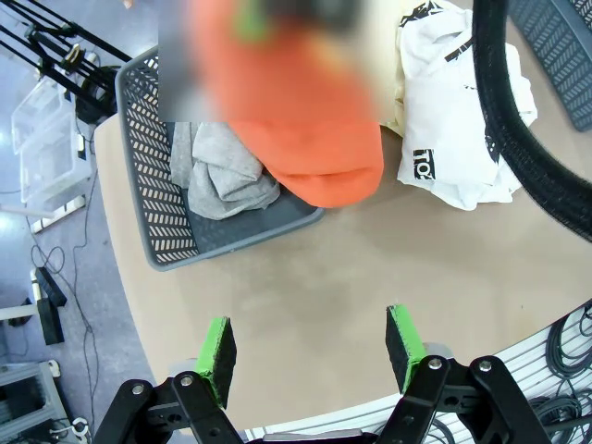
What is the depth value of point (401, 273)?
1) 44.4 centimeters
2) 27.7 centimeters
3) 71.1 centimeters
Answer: 1
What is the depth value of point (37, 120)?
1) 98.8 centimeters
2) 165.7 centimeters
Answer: 2
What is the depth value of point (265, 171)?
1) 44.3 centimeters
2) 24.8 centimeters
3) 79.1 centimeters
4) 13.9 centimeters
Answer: 1
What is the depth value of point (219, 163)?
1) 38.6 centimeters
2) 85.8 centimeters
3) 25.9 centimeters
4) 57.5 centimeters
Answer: 1
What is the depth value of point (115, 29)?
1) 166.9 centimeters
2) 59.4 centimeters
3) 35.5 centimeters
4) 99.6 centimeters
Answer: 1
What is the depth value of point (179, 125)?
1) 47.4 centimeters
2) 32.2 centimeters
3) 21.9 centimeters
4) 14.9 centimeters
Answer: 1
